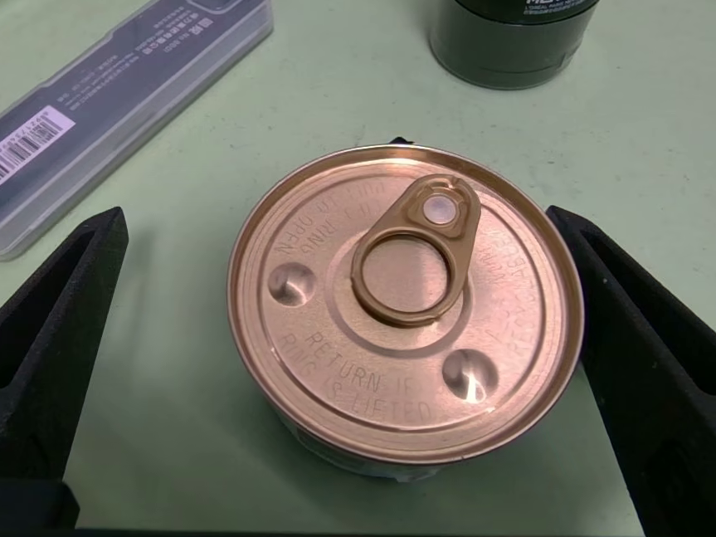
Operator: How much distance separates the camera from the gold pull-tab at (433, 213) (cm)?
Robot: 11.0 cm.
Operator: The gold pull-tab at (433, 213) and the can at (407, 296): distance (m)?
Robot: 0.019 m.
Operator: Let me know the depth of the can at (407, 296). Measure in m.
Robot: 0.102 m.
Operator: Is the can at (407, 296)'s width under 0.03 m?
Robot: No.
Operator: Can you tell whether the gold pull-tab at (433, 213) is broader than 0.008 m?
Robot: Yes.
